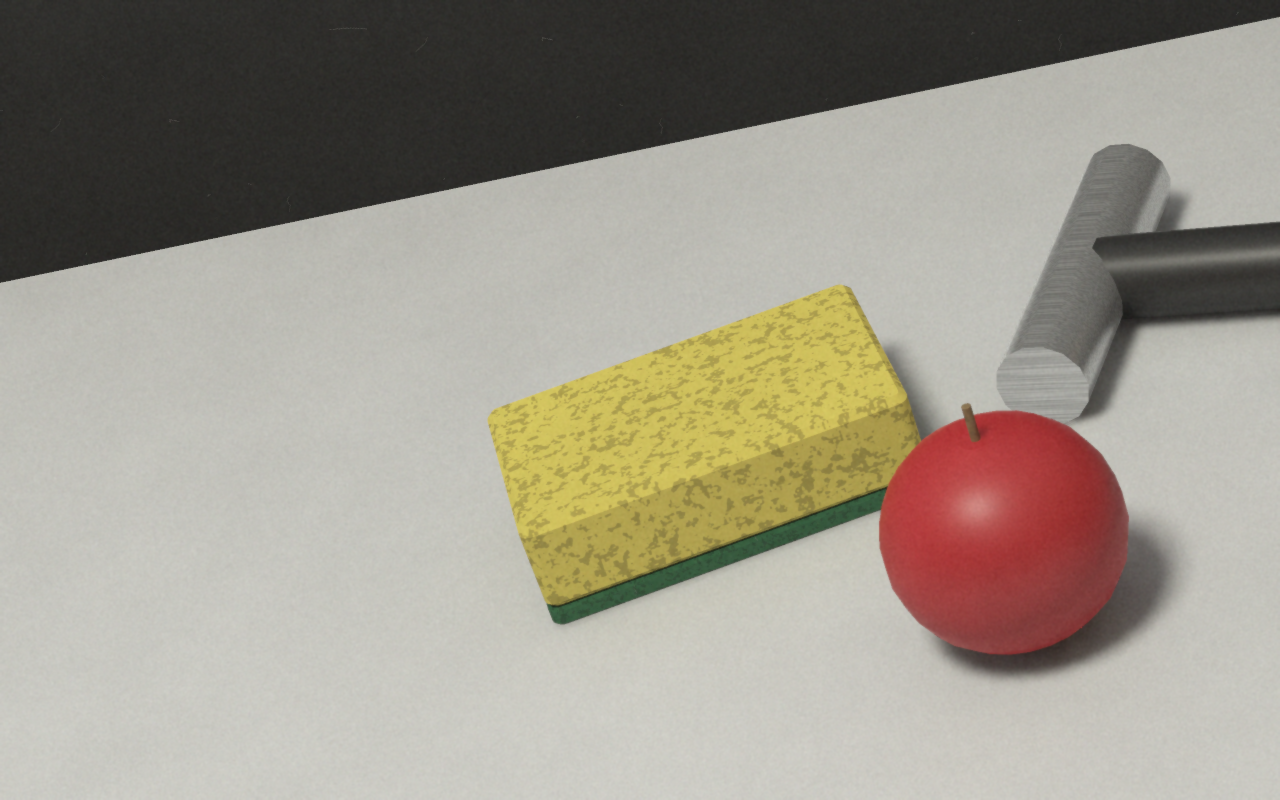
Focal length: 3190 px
Q1. How long is the sponge at 703,452 from one end to the other?
A1. The true length of the sponge at 703,452, not its pixel size, is 4.5 in.

Q2. How far apart are the hammer at 1125,280 and the sponge at 703,452 in real space, point to point?
A2. Measured in 3D, the distance from the hammer at 1125,280 to the sponge at 703,452 is 5.4 in.

